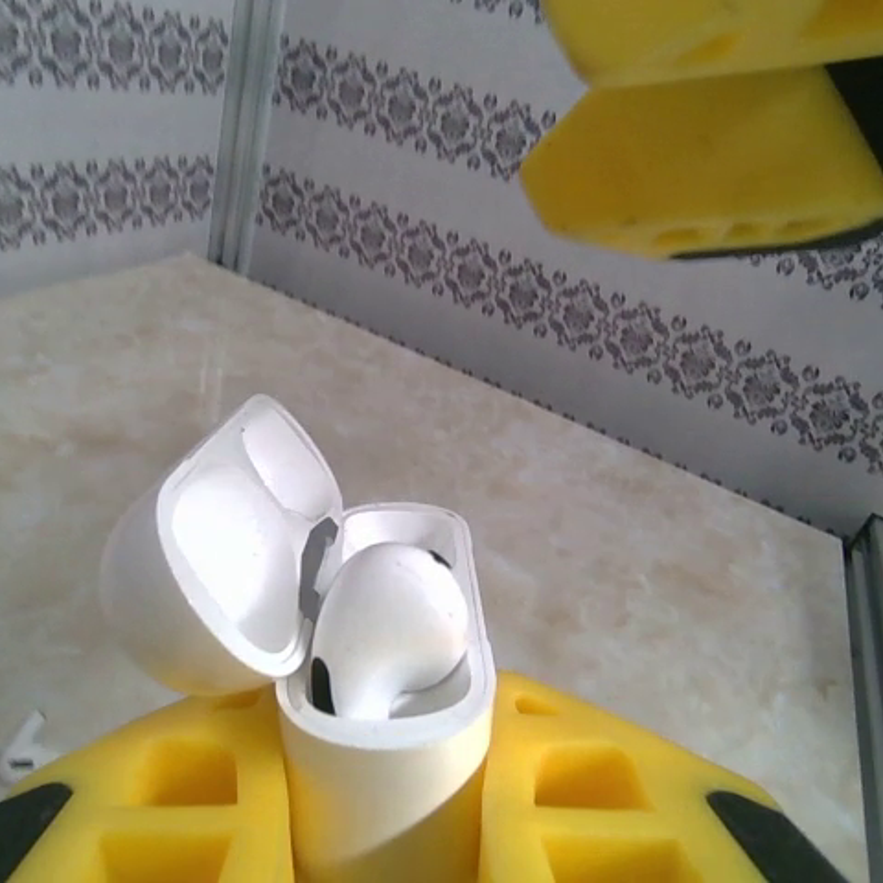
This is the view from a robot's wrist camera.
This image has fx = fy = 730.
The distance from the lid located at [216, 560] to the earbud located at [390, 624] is 17 mm.
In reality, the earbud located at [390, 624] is 14 mm wide.
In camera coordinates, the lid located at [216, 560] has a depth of 68 mm.
